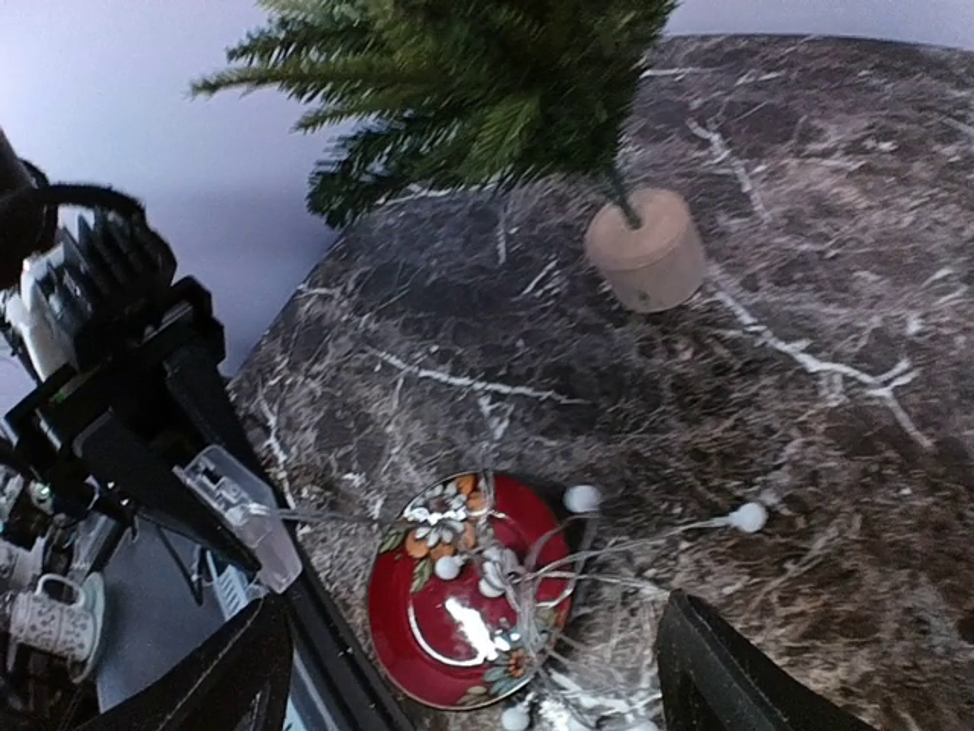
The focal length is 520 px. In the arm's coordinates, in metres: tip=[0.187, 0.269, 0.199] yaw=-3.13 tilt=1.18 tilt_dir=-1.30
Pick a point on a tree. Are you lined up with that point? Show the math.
Tree: at (506, 95)
Where the gripper would land, going straight down: (683, 663)
Error right in the image: about 0.019 m, ignoring height (the point only appears left of the landing spot because of the viewpoint)
Error up in the image: about 0.218 m
Image right, in the arm's axes = (cos(yaw), sin(yaw)) = (cos(-3.13), sin(-3.13)) = (-1.000, -0.012)
Image up, in the arm's axes = (-sin(yaw), cos(yaw)) = (0.012, -1.000)
Move = error right * image right + error up * image up = 0.019 * (-1.000, -0.012) + 0.218 * (0.012, -1.000) = (-0.016, -0.218) m
Target = tip + move = (0.187, 0.269) + (-0.016, -0.218) = (0.171, 0.051) m
Length of the move = sqrt((-0.016)^2 + (-0.218)^2) = 0.219 m
Lined up (within 0.02 m)? 0.219 >= 0.02, so no
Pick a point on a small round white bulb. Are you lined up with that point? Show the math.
Small round white bulb: at (583, 498)
Where the gripper would land, going straight down: (683, 663)
Error right in the image: about -0.046 m
Error up in the image: about 0.108 m
Image right, in the arm's axes = (cos(yaw), sin(yaw)) = (cos(-3.13), sin(-3.13)) = (-1.000, -0.012)
Image up, in the arm's axes = (-sin(yaw), cos(yaw)) = (0.012, -1.000)
Move = error right * image right + error up * image up = -0.046 * (-1.000, -0.012) + 0.108 * (0.012, -1.000) = (0.047, -0.107) m
Target = tip + move = (0.187, 0.269) + (0.047, -0.107) = (0.234, 0.162) m
Length of the move = sqrt(0.047^2 + (-0.107)^2) = 0.117 m
Lined up (within 0.02 m)? 0.117 >= 0.02, so no
